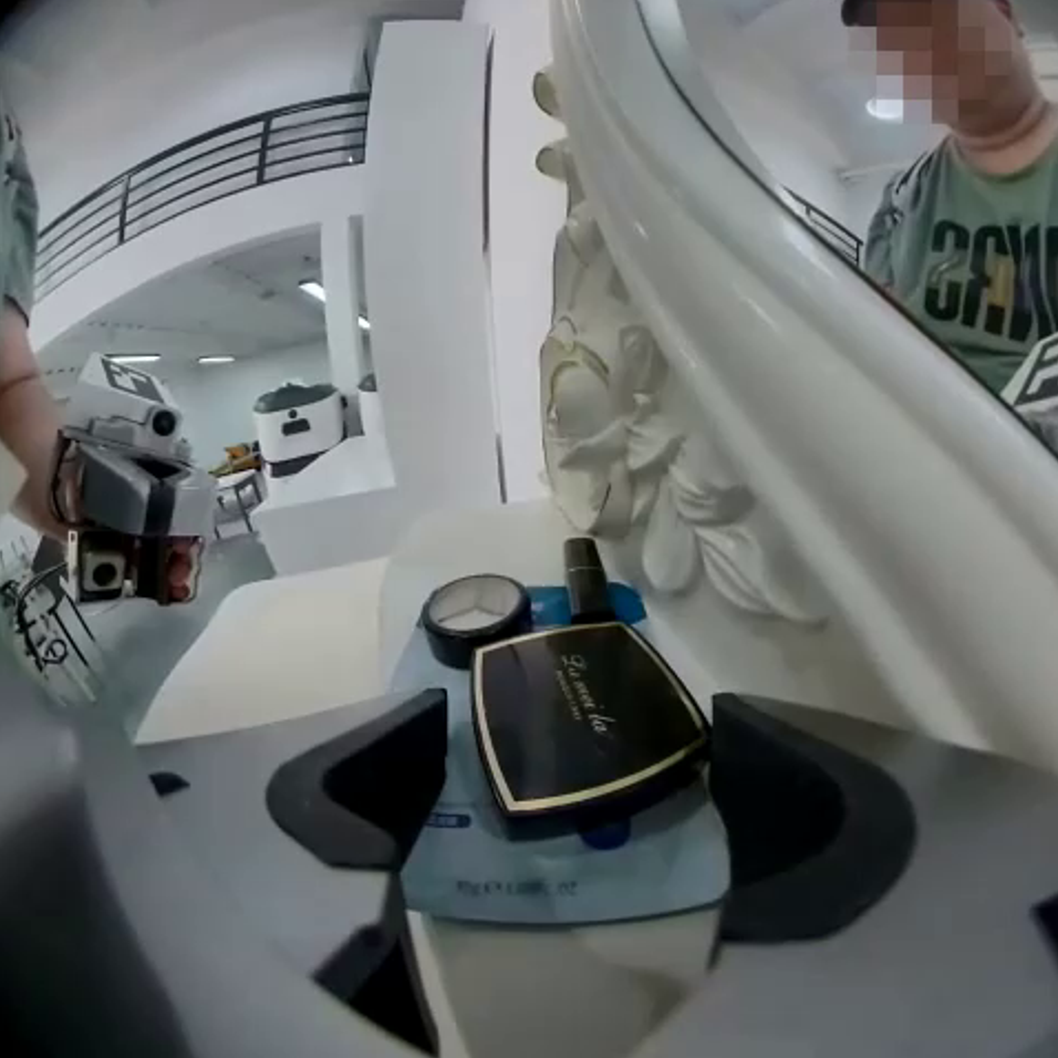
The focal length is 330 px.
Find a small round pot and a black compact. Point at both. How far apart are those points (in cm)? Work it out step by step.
Small round pot: pixel (474, 616), depth ~ 13.7 cm
Black compact: pixel (587, 727), depth ~ 9.9 cm
Gap across the image ~ 5.4 cm
Depth gap = 13.7 - 9.9 = 3.8 cm
Distance = sqrt(gap across the image**2 + depth gap**2) = sqrt(5.4**2 + 3.8**2) = 6.6 cm
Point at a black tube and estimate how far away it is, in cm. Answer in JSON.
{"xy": [587, 569], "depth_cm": 17.1}
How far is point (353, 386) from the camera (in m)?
2.145
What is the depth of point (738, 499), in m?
0.093
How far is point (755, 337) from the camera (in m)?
0.062
